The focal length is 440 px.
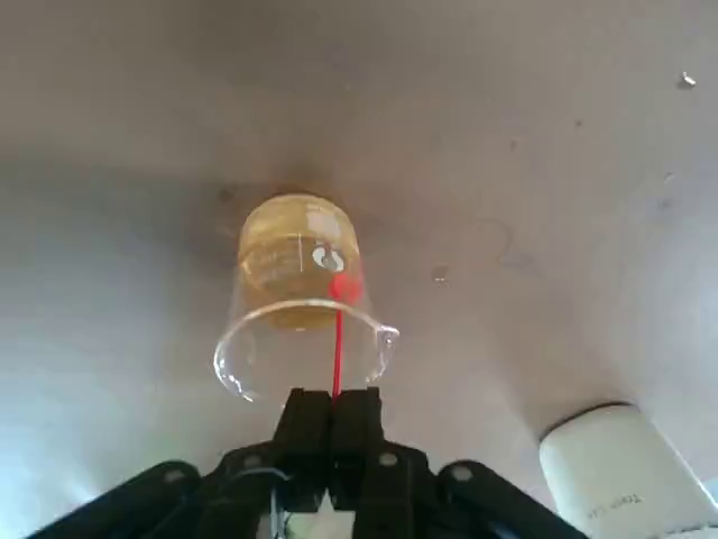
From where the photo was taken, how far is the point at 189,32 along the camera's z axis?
0.19m

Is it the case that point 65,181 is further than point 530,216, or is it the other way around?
point 530,216

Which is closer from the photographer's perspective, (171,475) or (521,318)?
(171,475)

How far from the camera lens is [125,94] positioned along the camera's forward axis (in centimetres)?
20.4

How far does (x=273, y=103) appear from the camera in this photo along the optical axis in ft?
0.70

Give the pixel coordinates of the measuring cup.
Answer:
[298,294]

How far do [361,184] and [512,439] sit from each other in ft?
1.19

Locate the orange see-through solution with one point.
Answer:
[294,254]

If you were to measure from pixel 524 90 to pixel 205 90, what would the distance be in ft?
0.53

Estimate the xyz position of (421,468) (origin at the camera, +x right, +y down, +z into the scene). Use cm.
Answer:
(1.4, 4.7, 10.4)

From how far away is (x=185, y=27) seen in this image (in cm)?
18.9

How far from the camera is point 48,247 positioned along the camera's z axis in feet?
0.83

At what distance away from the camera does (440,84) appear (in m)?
0.22

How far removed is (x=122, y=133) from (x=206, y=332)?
5.91 inches

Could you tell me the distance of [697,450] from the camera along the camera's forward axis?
0.55 metres

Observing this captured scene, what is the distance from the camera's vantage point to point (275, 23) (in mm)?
192

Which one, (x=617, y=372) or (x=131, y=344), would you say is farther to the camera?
(x=617, y=372)

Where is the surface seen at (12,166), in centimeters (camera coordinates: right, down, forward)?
(-17.9, -5.5, 22.0)

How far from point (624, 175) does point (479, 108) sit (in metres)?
0.11
